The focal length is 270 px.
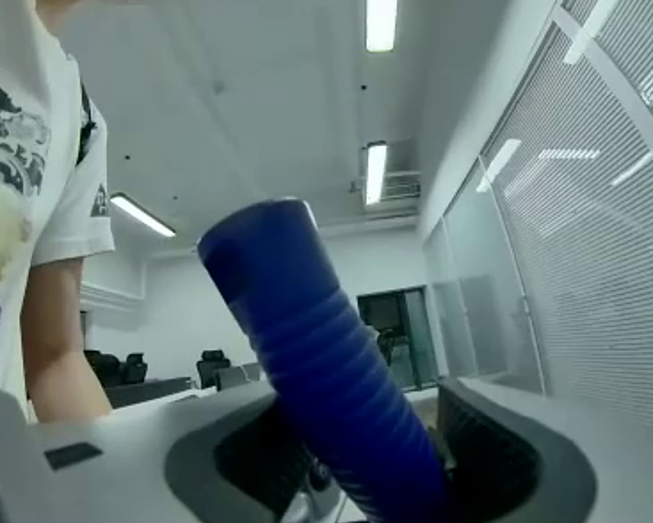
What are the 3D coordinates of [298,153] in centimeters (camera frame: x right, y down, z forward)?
(-42.2, -147.3, 355.8)

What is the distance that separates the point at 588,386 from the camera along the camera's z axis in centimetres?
97.6

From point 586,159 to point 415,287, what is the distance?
362.2cm

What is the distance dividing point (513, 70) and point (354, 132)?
230.4 centimetres

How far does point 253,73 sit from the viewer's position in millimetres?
2357

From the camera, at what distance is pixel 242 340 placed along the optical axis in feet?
14.442

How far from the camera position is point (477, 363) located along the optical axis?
254.4 cm

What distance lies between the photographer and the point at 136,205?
10.124 feet

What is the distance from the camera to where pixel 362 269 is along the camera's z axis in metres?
4.466

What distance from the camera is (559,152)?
3.303 ft

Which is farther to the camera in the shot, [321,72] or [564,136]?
[321,72]

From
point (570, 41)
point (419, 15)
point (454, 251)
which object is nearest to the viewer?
point (570, 41)

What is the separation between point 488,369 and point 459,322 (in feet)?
2.535

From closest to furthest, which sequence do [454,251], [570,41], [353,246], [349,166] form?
[570,41] → [454,251] → [349,166] → [353,246]

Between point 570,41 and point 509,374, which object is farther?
point 509,374

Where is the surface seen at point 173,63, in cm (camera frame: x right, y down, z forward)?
(-153.9, -182.7, 207.7)

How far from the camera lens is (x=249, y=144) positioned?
328.9 cm

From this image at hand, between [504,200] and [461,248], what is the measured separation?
1036 mm

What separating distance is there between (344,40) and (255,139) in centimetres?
163.8

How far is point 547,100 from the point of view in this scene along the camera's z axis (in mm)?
989

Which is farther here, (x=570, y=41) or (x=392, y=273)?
(x=392, y=273)

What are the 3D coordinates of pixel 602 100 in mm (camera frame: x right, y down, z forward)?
(1141, -685, 647)

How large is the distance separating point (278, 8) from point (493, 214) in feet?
8.309
